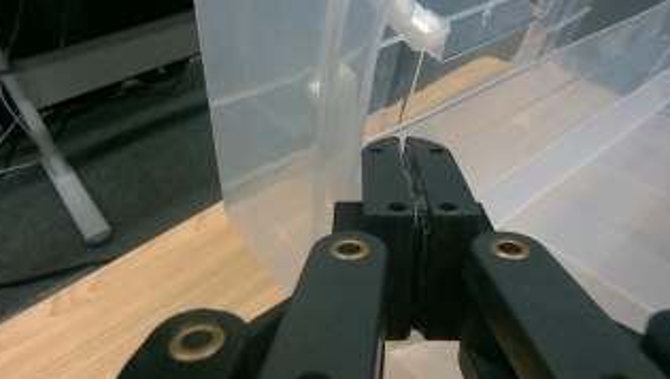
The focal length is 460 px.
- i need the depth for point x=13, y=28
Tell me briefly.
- Roughly 149.1 cm.
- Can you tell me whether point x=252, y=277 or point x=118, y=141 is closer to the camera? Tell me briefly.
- It's point x=252, y=277.
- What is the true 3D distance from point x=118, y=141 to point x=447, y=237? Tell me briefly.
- That's roughly 183.1 cm.
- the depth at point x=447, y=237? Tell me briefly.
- 8.5 cm from the camera.
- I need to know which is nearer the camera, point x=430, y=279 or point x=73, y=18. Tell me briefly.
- Looks like point x=430, y=279.
